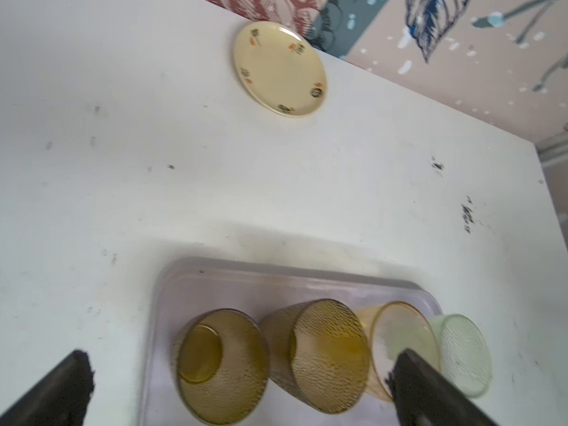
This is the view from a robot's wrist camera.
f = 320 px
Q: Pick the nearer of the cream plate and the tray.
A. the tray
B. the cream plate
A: A. the tray
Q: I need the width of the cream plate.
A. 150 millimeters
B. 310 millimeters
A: A. 150 millimeters
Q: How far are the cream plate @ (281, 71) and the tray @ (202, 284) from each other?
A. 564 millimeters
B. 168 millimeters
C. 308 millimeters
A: C. 308 millimeters
